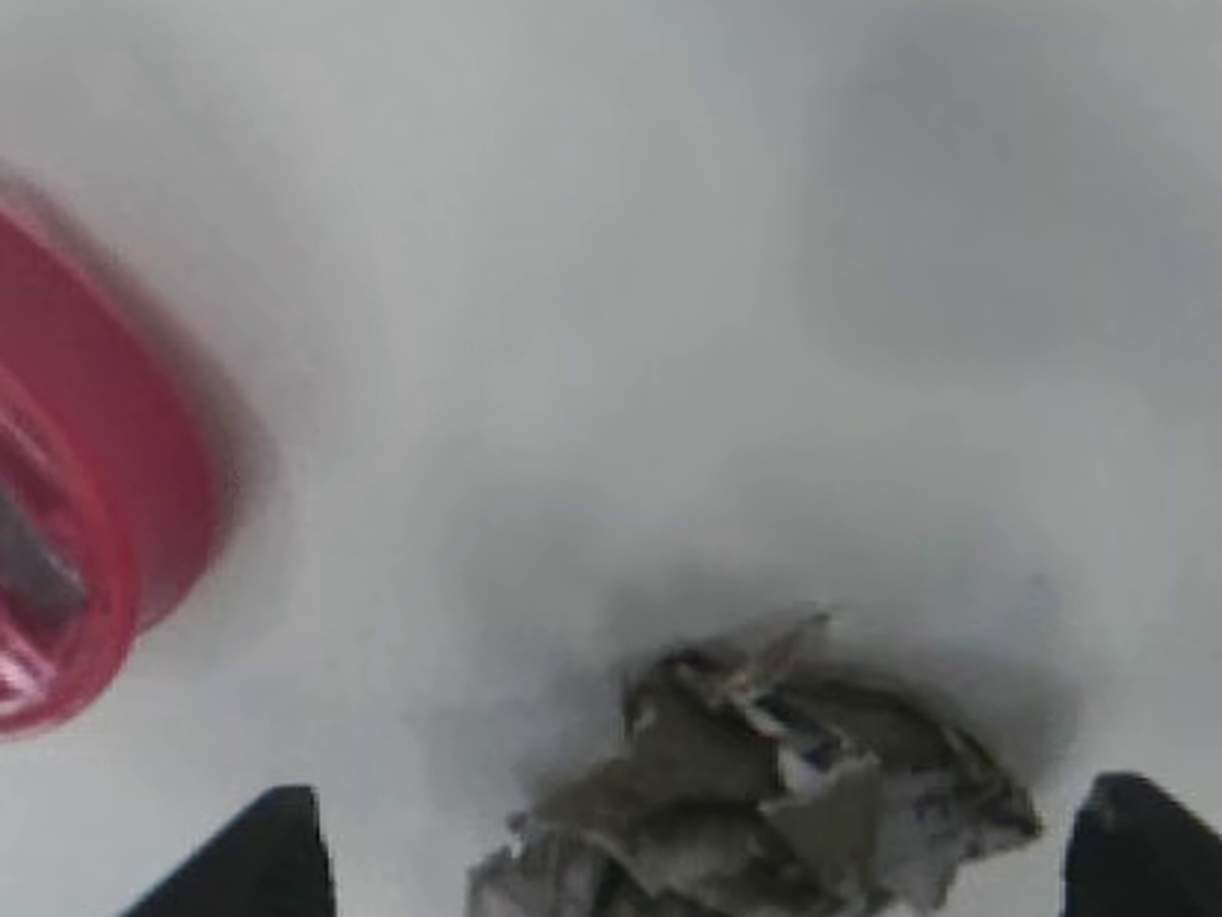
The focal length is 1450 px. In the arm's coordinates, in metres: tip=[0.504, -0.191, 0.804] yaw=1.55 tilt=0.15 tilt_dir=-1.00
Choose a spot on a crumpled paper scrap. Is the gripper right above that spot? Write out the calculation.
Crumpled paper scrap: at (750, 800)
Where the gripper would land: (691, 824)
Offset right in the picture ≈ 0.005 m
Offset up in the picture ≈ 0.002 m
Picture right, in the arm's axes = (cos(yaw), sin(yaw)) = (cos(1.55), sin(1.55)) = (0.021, 1.000)
Picture up, in the arm's axes = (-sin(yaw), cos(yaw)) = (-1.000, 0.021)
Move = offset right * picture right + offset up * picture up = 0.005 * (0.021, 1.000) + 0.002 * (-1.000, 0.021) = (-0.002, 0.005) m
New position = tip + move = (0.504, -0.191) + (-0.002, 0.005) = (0.502, -0.186) m
Length of the move = sqrt((-0.002)^2 + 0.005^2) = 0.005 m
Lined up (within 0.02 m)? 0.005 < 0.02, so yes
